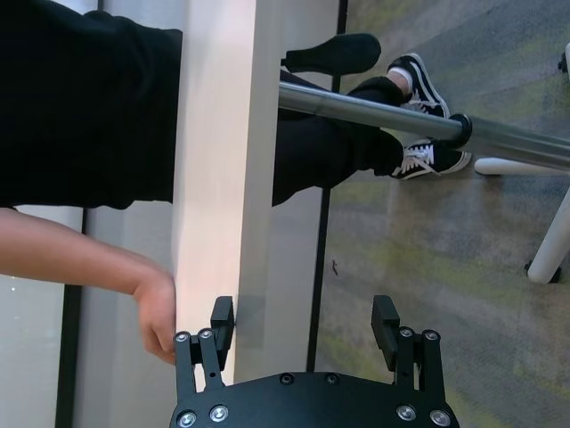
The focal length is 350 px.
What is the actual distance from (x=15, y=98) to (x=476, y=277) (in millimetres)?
1032

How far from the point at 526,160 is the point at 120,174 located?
67.3 cm

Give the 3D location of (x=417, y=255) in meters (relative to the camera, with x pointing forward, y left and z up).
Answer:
(1.101, -0.431, -0.119)

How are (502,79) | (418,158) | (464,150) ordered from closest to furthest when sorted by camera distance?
(464,150)
(502,79)
(418,158)

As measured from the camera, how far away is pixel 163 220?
4.434 feet

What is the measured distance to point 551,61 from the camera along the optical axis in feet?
2.537

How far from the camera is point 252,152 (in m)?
0.177

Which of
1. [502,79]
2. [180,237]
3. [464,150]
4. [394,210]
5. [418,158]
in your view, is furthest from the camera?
[394,210]

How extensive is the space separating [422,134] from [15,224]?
21.00 inches

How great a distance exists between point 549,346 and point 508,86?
61.2 cm

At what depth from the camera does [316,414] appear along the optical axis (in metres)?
0.101

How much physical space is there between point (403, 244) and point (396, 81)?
1.688ft

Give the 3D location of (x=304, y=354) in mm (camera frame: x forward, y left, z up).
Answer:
(1659, -110, -650)

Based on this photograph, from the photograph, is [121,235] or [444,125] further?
[121,235]

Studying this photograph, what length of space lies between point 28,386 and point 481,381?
1444 mm

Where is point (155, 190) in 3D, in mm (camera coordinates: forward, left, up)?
(693, 249, 54)

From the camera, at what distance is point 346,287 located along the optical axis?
145.1 cm

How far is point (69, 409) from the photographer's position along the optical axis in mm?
1256

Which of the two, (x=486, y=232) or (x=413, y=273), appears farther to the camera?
(x=413, y=273)

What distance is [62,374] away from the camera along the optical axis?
4.076ft

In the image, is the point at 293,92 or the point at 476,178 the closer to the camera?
the point at 293,92

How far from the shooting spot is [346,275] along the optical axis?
1449 millimetres

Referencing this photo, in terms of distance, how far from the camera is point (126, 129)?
22.93 inches
